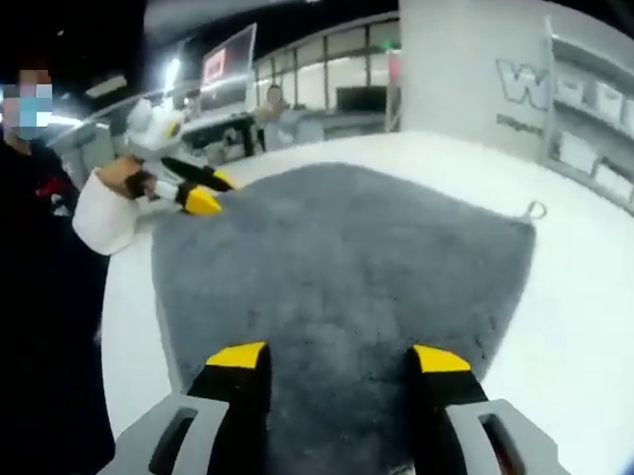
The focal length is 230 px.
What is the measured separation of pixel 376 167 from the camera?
0.440 m

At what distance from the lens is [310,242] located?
7.86 inches

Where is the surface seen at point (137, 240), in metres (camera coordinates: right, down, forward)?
(-0.264, 0.003, 0.270)

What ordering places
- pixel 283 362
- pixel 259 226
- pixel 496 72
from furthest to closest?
pixel 496 72
pixel 259 226
pixel 283 362

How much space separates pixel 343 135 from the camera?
7.637 ft

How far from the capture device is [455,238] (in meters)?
0.188

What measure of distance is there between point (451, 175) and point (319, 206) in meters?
0.300

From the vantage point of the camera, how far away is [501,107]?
1.596 meters

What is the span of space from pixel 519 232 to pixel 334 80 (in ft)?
15.182

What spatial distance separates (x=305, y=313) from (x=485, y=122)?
2.789 metres

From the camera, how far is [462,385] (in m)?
0.063

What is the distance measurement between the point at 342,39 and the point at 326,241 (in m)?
4.670

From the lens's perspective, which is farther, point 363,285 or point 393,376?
point 363,285

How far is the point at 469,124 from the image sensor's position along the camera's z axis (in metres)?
1.982

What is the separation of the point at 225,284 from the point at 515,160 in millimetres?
933

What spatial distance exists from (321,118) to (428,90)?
1300 millimetres

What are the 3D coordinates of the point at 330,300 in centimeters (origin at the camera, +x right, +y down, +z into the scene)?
(0.8, 3.9, 14.3)

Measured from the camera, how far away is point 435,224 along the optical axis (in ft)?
0.689

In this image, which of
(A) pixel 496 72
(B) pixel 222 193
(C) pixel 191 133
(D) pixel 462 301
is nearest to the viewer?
(D) pixel 462 301

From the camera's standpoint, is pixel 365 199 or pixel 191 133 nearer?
pixel 365 199

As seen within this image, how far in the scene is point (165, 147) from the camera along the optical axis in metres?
0.258

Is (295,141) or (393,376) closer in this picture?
(393,376)

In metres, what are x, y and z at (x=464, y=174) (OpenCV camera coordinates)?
(0.297, -0.130, 0.398)
